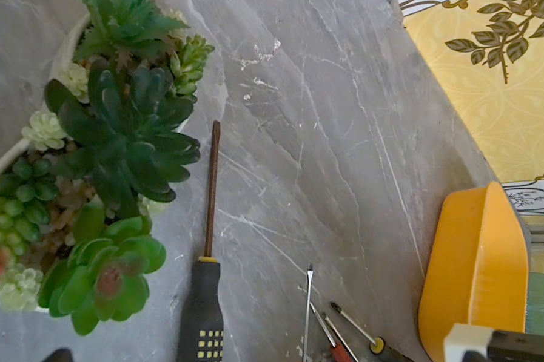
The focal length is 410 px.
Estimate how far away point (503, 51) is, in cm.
60.8
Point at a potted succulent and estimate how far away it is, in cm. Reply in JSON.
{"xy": [69, 198], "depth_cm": 19.4}
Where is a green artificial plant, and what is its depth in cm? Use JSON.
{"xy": [93, 289], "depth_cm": 18.0}
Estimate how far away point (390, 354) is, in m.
0.41
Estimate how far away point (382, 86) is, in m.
0.52
